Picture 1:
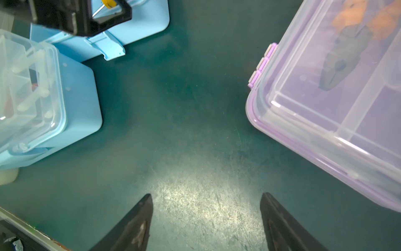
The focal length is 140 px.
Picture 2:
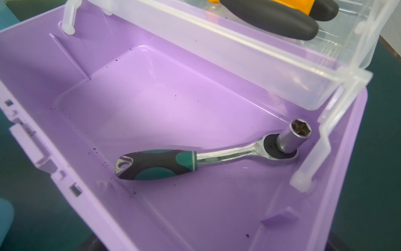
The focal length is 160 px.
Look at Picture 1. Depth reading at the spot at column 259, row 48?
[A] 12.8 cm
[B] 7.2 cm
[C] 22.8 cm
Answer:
[C] 22.8 cm
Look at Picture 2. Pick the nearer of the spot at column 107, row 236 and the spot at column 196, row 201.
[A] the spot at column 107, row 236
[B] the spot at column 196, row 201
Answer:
[A] the spot at column 107, row 236
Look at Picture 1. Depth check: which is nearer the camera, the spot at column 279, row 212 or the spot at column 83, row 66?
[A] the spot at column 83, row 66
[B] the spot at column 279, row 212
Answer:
[B] the spot at column 279, row 212
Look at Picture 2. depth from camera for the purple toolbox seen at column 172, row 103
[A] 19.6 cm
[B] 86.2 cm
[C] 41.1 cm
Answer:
[A] 19.6 cm
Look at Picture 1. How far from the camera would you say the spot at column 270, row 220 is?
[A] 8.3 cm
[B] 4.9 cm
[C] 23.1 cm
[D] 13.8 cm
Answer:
[A] 8.3 cm
